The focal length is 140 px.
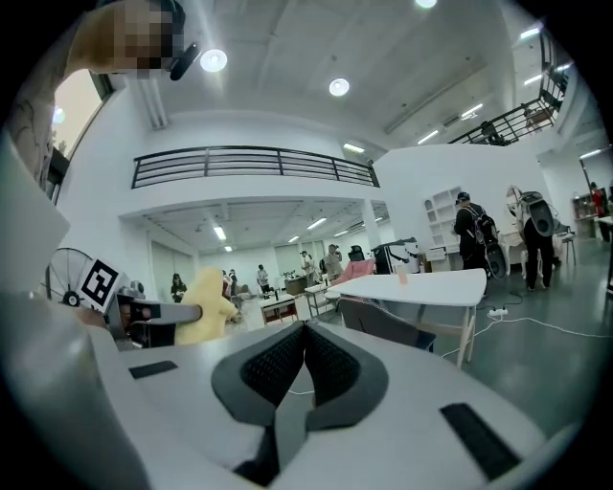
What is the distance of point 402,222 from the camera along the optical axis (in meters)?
3.545

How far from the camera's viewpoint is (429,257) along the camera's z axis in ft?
8.081

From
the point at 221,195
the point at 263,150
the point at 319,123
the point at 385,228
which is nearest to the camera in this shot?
the point at 221,195

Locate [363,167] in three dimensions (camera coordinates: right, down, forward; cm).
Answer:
(188.3, -268.3, 429.0)

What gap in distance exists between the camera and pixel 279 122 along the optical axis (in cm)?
325.2

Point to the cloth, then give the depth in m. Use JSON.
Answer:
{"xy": [203, 307], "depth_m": 0.200}

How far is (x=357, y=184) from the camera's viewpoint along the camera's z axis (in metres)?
3.572

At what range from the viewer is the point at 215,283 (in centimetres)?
24.0

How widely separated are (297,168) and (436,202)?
11.041ft

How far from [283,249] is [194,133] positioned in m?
5.525

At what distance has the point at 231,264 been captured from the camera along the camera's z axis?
19.852 feet

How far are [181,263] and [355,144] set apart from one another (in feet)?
29.294

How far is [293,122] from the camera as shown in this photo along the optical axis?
338.8cm

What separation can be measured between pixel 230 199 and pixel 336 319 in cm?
281.2

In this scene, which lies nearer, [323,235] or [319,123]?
[319,123]

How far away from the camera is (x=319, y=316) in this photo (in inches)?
103.96

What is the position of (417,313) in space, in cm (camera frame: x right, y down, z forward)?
(79.4, 47.0, 84.5)

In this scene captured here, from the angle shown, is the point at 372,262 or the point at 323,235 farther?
the point at 323,235
